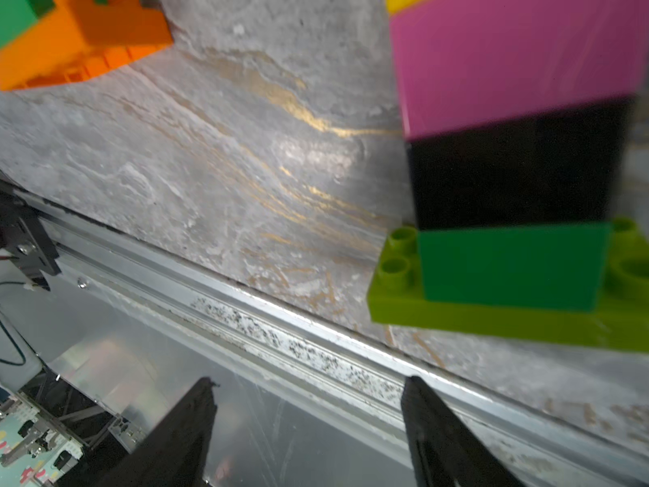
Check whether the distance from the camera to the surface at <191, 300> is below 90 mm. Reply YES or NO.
NO.
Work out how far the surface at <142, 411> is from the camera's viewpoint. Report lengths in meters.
0.421 m from the camera.
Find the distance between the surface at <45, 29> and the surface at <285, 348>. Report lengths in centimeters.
approx 16.2 cm
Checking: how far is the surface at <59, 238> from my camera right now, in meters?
It's about 0.219 m away.
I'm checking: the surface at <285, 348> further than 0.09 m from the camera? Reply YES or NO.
YES.
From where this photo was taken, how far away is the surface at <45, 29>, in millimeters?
The depth is 74 mm.
